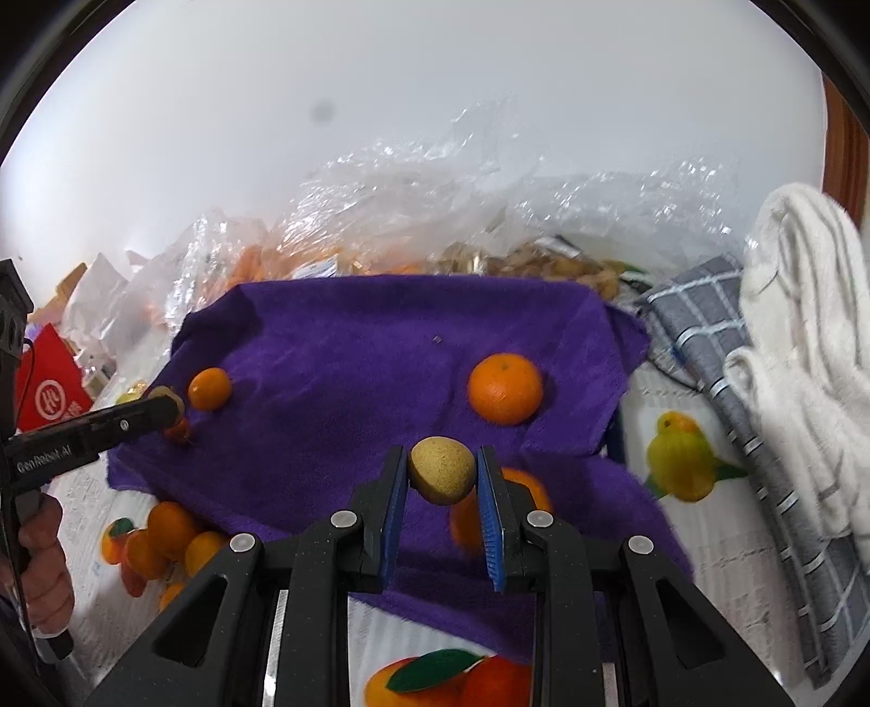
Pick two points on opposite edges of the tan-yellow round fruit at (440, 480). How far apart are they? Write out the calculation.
Real size ≈ 2.4 cm
Edges: (438, 505), (445, 437)
Apparent size = √((445 − 438)² + (505 − 437)²) = 68 px
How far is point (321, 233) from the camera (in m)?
0.277
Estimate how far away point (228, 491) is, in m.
0.165
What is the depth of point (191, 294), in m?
0.289
